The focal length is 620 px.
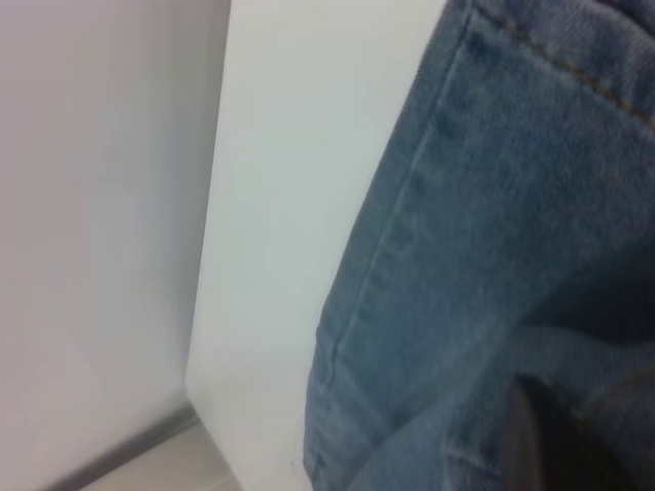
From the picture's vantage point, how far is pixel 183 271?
597 millimetres

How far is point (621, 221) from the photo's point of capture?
172mm

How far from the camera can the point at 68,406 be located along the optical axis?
690mm

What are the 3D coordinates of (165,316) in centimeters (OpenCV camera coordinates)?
(-17.1, 7.5, 66.0)

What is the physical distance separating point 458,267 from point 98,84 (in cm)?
22.1

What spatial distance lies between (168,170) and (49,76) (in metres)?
0.139

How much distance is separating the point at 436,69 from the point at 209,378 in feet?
2.030

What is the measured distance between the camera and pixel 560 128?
173mm

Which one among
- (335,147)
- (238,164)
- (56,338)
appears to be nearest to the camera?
(335,147)

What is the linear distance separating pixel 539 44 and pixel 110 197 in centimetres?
33.0

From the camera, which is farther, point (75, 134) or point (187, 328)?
point (187, 328)

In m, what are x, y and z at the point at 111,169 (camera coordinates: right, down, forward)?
(-0.138, -0.049, 0.402)

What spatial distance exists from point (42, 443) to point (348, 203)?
1.992ft

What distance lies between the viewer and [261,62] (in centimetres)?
30.4

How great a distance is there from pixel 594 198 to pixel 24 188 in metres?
0.315

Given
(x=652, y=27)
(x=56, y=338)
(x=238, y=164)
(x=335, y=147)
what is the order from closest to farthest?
(x=652, y=27)
(x=335, y=147)
(x=238, y=164)
(x=56, y=338)

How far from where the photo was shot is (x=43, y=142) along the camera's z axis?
13.58 inches

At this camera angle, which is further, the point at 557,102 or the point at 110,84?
the point at 110,84

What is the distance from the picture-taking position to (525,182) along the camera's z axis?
0.621ft

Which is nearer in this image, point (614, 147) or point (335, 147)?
point (614, 147)

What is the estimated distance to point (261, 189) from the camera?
37.5 cm

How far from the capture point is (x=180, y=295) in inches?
25.34

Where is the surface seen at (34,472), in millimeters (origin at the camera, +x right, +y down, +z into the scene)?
(-368, 287, 790)
